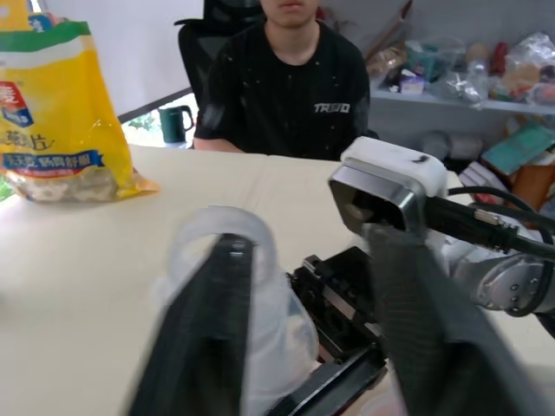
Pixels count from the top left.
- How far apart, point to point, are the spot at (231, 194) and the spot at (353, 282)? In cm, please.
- 40.1 cm
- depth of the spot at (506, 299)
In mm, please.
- 227 mm
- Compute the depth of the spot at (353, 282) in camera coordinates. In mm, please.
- 178 mm
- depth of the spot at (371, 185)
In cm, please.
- 14.4 cm
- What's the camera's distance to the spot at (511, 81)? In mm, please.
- 1304 mm
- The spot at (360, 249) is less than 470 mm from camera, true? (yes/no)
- Yes
